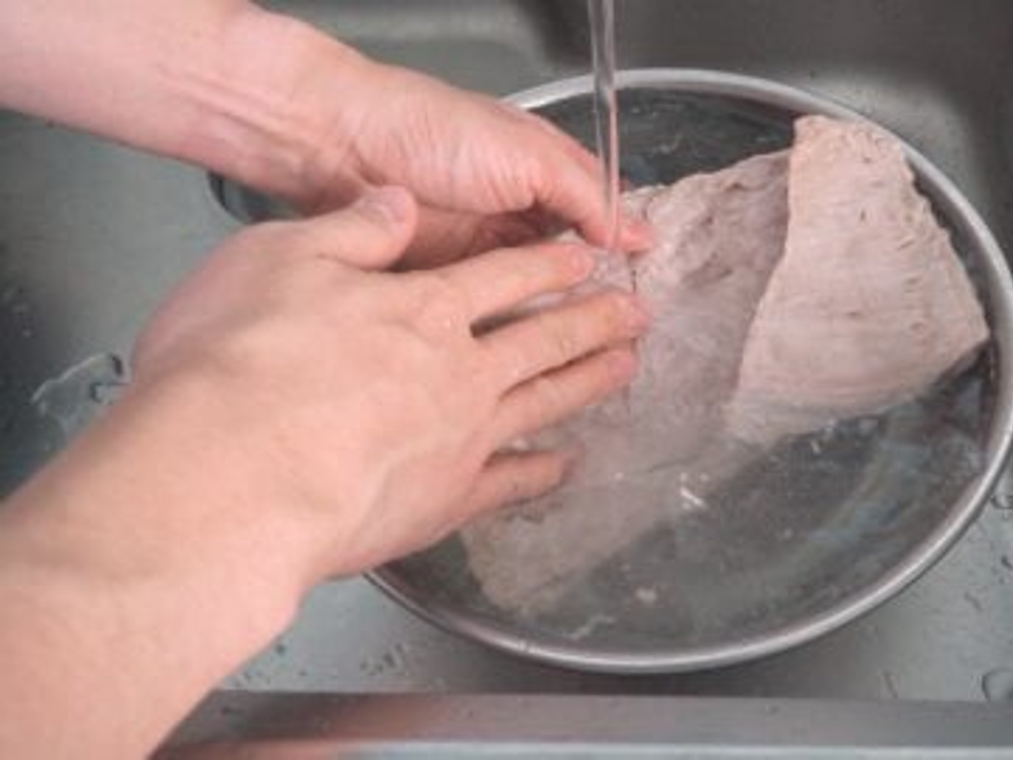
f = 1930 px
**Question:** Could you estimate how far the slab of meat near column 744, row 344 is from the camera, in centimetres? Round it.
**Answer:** 71 centimetres

